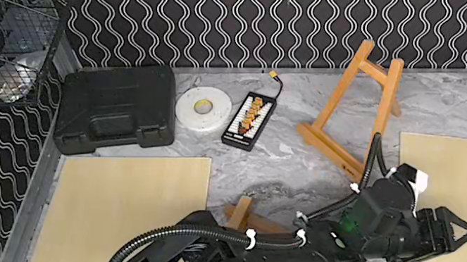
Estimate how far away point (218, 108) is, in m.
1.156
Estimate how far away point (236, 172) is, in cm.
105.8
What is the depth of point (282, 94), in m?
1.184
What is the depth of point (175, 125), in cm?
113.1
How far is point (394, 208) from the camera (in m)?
0.679
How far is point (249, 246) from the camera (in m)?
0.553
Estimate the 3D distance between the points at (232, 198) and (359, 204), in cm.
38.2
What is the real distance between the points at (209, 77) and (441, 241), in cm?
68.4
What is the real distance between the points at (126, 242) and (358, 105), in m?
0.770
